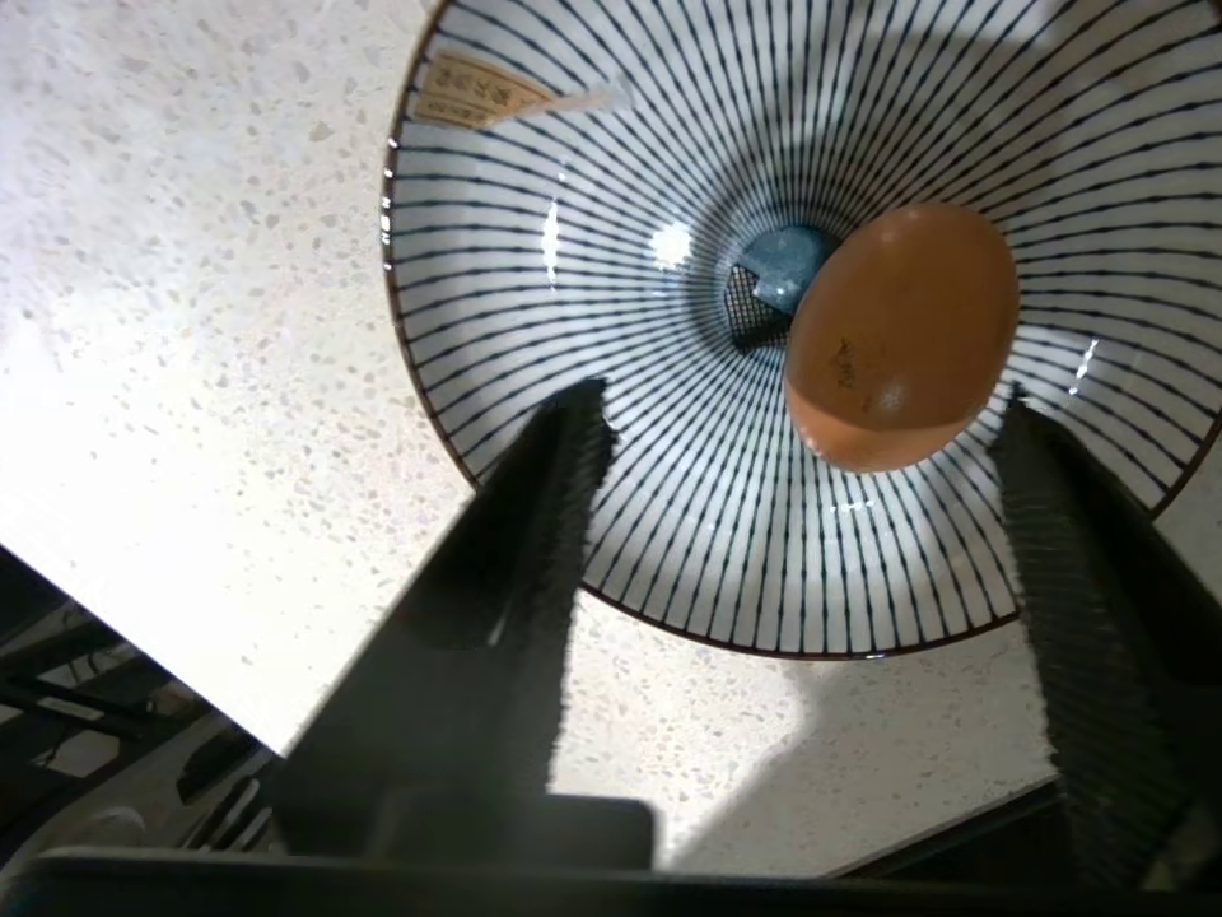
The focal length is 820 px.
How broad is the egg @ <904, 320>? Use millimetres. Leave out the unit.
41
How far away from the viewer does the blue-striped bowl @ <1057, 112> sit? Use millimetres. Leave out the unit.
169
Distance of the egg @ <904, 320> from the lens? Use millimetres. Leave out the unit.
154
